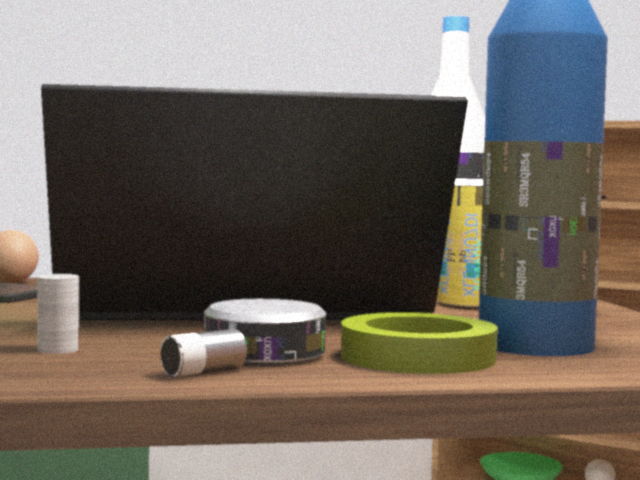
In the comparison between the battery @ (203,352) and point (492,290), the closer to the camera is the battery @ (203,352).
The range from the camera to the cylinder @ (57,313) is 0.72 metres.
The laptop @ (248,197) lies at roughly 0.83 metres from the camera.
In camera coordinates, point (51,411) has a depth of 0.59 metres.
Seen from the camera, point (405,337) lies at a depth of 0.68 metres.
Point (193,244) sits 0.85 metres from the camera.
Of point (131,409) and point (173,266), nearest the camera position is point (131,409).
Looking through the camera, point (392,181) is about 0.84 metres away.
